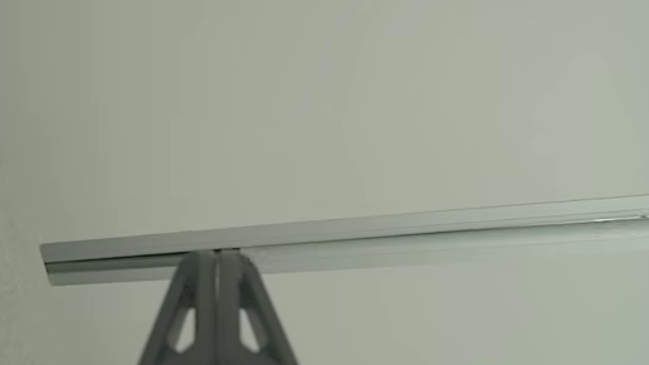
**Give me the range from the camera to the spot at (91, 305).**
69.6 cm

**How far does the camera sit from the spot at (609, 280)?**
74.8 cm

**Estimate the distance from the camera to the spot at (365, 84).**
68.5 cm

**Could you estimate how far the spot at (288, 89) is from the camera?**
67.8 cm

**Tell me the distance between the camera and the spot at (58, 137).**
66.5 cm

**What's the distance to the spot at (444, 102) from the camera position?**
70.0 cm

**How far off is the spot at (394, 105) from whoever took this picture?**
69.5 cm

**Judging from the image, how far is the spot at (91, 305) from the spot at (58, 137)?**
20.2 cm

